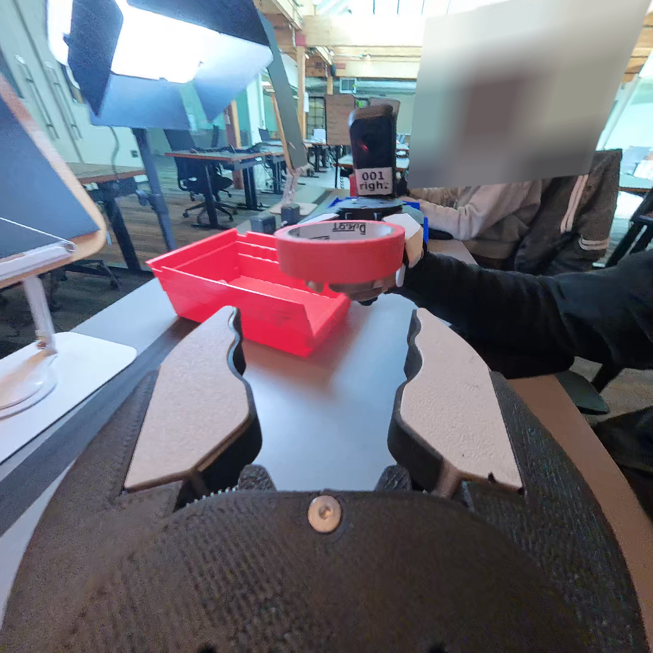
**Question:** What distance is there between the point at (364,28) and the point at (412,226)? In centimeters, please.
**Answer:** about 701.7 cm

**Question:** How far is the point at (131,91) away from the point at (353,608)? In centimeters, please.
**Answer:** about 73.7 cm

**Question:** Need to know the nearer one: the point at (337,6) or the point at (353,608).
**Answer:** the point at (353,608)

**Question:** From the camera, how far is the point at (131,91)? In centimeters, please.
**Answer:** about 49.1 cm

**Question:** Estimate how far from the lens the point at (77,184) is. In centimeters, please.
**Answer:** about 34.7 cm

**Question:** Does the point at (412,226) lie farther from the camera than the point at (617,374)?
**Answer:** nope

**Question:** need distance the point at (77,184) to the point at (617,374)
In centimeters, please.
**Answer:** about 110.0 cm

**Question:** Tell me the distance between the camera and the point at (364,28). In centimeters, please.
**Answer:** about 487.9 cm

